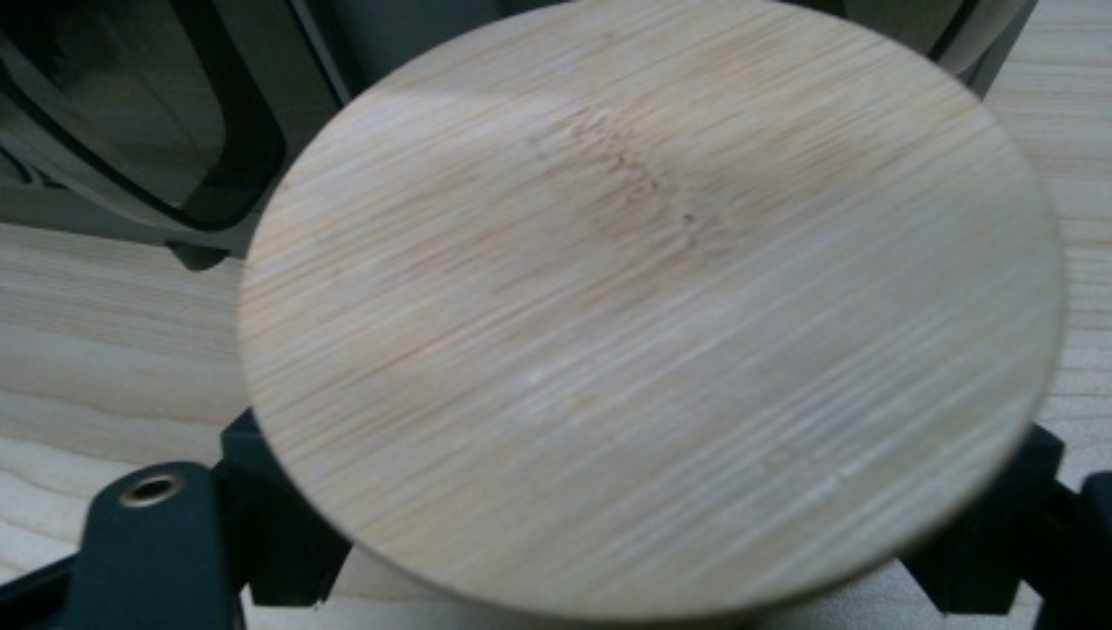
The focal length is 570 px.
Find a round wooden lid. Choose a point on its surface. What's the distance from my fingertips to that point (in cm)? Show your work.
Where the fingertips would meet: at (600, 348), depth ≈ 11.2 cm
Round wooden lid: at (649, 303), depth ≈ 4.3 cm
Forward = object depth - fingertip depth = 4.3 - 11.2 = -6.9 cm
Right of the fingertips ≈ -0.2 cm
Down from the fingertips ≈ -0.7 cm
Distance = √(forward² + right² + down²) = √((-6.9)² + (-0.2)² + (-0.7)²) = 6.9 cm
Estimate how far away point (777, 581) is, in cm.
3.2
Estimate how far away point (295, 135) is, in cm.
11.1
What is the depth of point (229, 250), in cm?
16.9
